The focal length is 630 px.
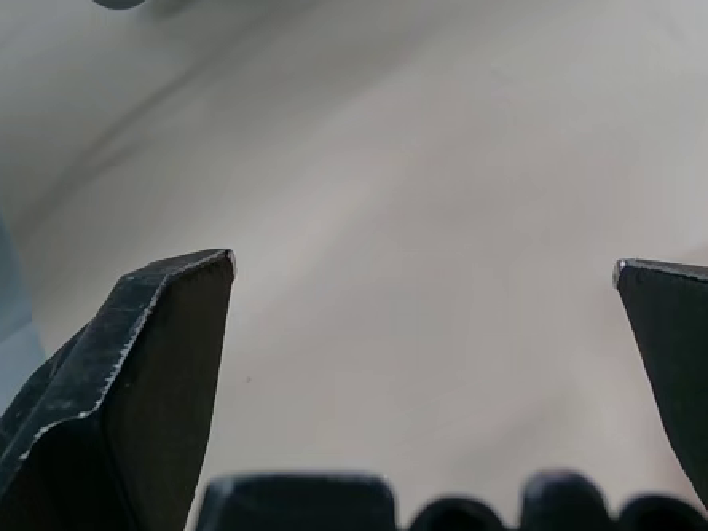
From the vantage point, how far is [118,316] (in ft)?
0.230

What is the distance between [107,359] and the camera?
0.212 ft

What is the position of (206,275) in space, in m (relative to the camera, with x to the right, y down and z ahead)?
(-0.020, 0.001, 0.089)

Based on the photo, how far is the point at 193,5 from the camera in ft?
1.071

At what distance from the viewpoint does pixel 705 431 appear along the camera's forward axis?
0.079 metres

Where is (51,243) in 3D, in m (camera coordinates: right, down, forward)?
(-0.121, -0.009, 0.257)

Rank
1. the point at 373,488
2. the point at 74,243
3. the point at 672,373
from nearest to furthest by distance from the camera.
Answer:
the point at 373,488 < the point at 672,373 < the point at 74,243

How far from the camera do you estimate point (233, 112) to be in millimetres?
277

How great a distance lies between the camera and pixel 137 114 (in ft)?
0.951

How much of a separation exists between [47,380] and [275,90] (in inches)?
9.18

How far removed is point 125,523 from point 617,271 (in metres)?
0.081

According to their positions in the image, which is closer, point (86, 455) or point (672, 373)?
point (86, 455)

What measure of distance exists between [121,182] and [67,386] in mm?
222

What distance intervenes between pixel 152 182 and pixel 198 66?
2.82 inches

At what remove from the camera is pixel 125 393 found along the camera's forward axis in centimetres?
6.3

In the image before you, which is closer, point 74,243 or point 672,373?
point 672,373

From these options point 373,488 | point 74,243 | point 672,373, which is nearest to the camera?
point 373,488

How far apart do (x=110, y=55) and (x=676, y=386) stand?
1.024 ft

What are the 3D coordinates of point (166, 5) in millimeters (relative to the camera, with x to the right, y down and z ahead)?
(-99, -138, 331)

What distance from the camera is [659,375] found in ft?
0.299

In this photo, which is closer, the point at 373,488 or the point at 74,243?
the point at 373,488

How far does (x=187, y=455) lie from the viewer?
78 millimetres

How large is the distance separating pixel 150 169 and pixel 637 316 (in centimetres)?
22.0
